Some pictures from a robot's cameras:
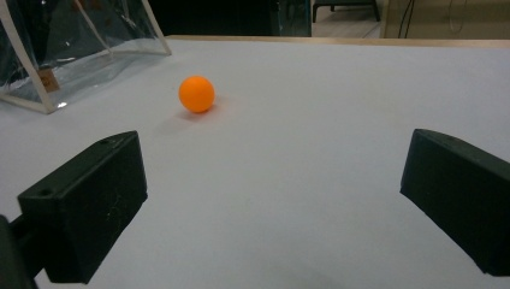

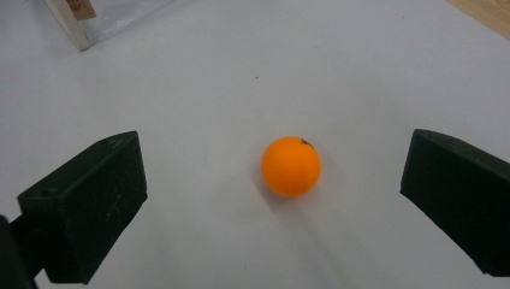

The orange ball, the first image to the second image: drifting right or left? right
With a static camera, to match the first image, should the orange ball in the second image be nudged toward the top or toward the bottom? toward the top
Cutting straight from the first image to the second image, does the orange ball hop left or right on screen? right
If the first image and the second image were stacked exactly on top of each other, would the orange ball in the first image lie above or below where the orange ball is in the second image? above
